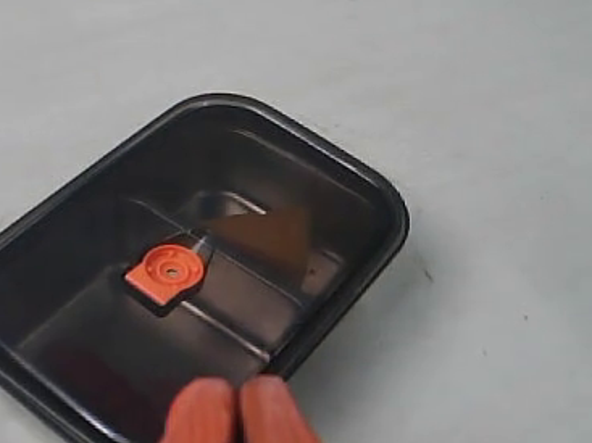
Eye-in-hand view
[INFO] the surface at 357,221 camera depth (inches): 18
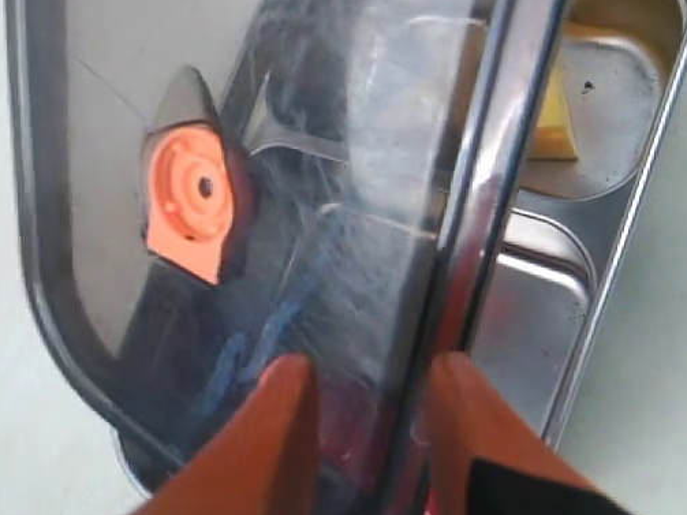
[INFO] the surface at 664,392 camera depth (inches): 8
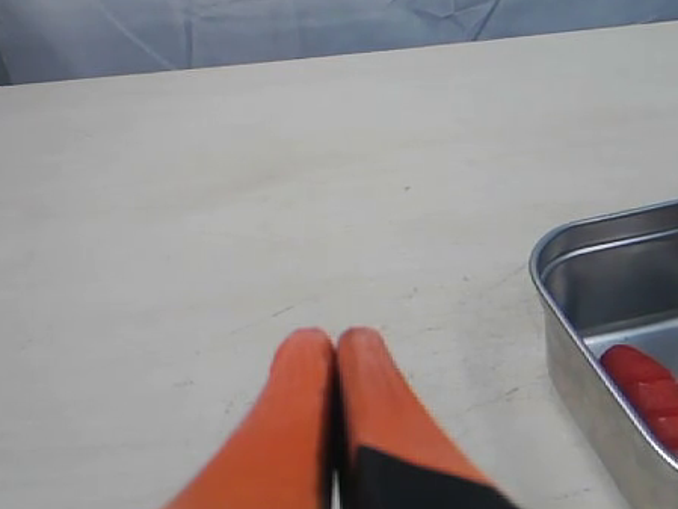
[INFO] the surface at 440,378 camera depth (inches): 14
